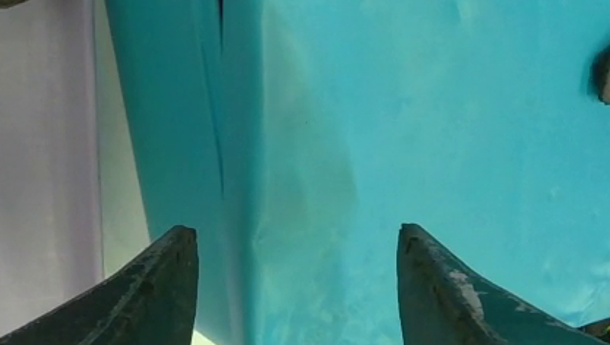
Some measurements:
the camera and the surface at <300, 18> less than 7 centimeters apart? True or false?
False.
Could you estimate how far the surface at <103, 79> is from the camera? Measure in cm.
19.4 centimeters.
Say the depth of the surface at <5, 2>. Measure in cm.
16.1 centimeters.
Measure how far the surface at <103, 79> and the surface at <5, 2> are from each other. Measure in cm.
3.9 centimeters.
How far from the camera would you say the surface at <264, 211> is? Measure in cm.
15.4 centimeters.
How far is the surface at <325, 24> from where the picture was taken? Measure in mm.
141 millimeters.
